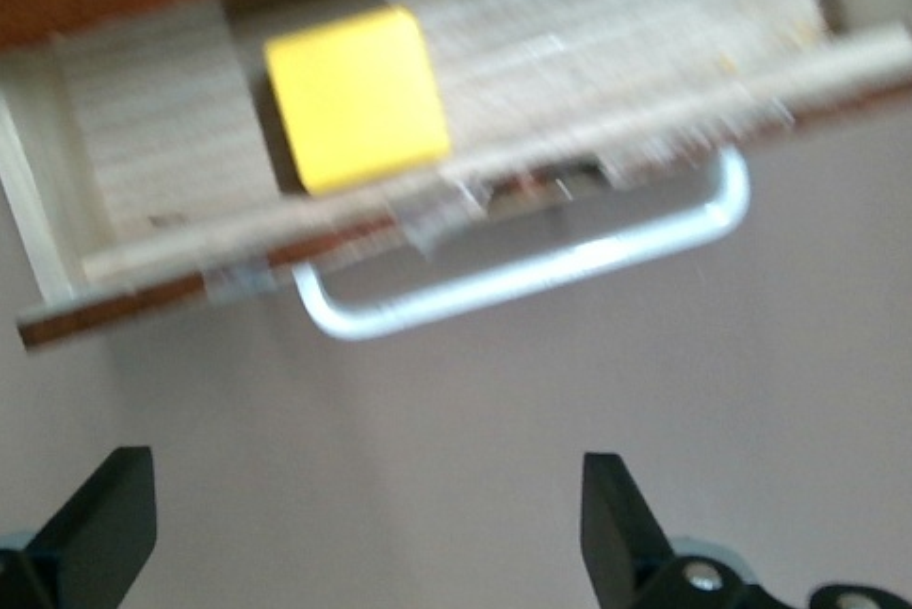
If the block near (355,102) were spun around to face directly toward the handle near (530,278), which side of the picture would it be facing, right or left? Right.
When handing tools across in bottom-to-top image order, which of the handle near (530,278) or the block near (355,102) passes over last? The block.
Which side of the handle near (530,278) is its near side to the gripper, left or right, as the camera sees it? Left.
